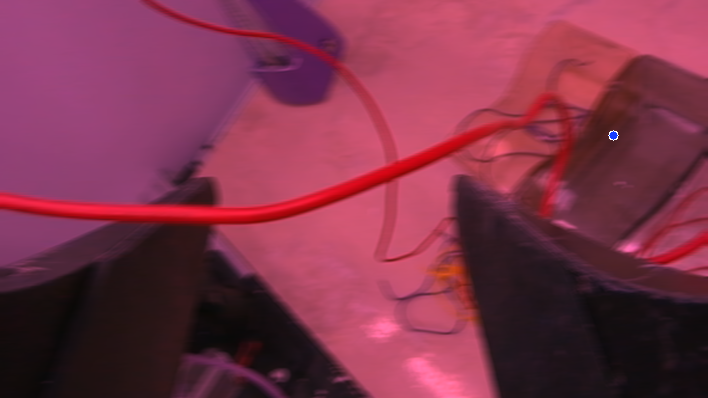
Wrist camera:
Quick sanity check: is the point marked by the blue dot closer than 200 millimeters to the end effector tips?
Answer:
no
